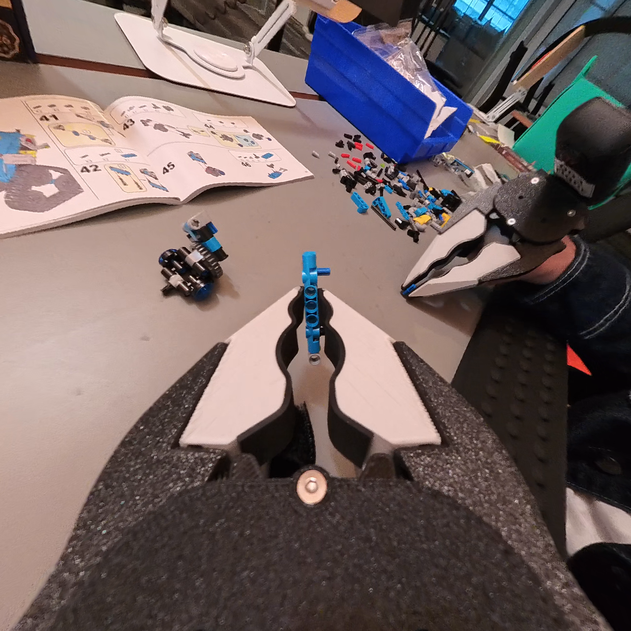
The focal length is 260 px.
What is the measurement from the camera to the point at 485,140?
3.167ft

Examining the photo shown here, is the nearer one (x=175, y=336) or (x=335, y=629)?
(x=335, y=629)

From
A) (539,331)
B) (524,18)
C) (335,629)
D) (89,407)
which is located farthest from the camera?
(524,18)

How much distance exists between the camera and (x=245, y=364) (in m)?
0.085

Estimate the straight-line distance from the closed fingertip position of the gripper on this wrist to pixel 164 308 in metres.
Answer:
0.104

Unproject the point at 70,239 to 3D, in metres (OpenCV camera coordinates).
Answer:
(-0.163, -0.051, 0.176)

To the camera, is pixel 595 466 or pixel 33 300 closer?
pixel 33 300

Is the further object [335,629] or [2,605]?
[2,605]

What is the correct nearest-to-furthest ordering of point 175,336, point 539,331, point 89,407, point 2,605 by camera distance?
1. point 2,605
2. point 89,407
3. point 175,336
4. point 539,331

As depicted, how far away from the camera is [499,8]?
169.17 inches

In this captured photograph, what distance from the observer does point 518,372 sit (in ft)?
0.842

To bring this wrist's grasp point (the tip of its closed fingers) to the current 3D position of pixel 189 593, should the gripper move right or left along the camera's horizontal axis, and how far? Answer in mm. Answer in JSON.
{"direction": "left", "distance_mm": 19}

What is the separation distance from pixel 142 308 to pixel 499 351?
12.51 inches

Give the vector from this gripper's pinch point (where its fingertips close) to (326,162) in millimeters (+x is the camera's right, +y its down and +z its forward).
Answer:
(16, -206, 230)

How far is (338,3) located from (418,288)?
39.6 centimetres

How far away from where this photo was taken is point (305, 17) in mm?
3292

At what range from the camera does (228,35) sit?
90.59 inches

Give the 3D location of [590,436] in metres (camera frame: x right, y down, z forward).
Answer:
(0.256, 0.112, 0.246)

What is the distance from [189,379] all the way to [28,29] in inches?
14.82

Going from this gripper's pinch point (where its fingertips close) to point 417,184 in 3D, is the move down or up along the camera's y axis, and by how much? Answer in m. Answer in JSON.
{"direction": "up", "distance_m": 0.217}

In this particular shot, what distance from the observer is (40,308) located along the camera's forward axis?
148mm

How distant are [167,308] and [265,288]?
0.073 meters

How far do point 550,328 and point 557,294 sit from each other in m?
0.050

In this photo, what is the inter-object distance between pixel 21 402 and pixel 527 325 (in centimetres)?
43.8

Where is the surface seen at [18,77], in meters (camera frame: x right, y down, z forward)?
(-0.262, -0.210, 0.233)

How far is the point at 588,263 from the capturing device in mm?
274

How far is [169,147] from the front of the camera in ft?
0.794
